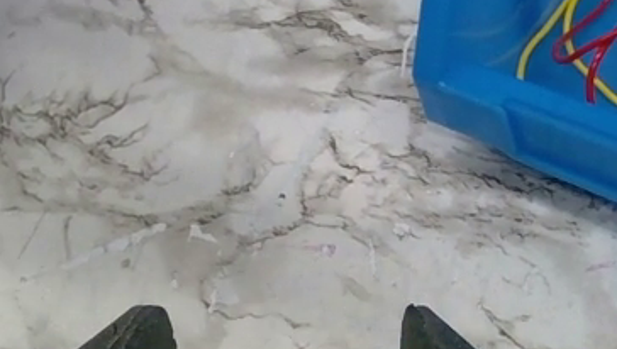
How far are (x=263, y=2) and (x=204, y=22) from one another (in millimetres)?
36

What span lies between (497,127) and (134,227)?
0.185 m

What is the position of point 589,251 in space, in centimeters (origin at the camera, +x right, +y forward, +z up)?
(11.1, 28.9, -3.1)

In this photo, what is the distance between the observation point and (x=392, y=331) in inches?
11.75

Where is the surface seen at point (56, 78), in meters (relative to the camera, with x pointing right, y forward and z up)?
(-0.149, 0.441, 0.056)

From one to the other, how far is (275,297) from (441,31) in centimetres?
13.3

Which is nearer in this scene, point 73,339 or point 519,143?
point 519,143

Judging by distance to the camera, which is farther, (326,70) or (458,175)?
(326,70)

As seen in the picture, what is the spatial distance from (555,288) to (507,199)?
0.147ft

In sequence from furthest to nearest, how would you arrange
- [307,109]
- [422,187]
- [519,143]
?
1. [307,109]
2. [422,187]
3. [519,143]

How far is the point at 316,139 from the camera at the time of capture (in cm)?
35.9

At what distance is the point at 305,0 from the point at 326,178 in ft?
0.377

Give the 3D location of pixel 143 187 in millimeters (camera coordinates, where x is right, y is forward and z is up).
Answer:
(-85, 379, -7)

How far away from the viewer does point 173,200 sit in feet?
1.208

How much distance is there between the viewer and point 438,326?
0.126m

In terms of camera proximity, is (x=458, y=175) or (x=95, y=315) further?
(x=95, y=315)

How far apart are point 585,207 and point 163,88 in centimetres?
22.9

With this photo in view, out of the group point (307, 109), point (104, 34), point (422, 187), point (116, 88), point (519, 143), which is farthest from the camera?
point (104, 34)

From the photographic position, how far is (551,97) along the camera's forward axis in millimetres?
266

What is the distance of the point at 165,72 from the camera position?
1.363ft

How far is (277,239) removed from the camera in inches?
13.30

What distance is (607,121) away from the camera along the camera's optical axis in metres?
0.254

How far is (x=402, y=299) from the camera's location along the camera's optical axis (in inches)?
11.96
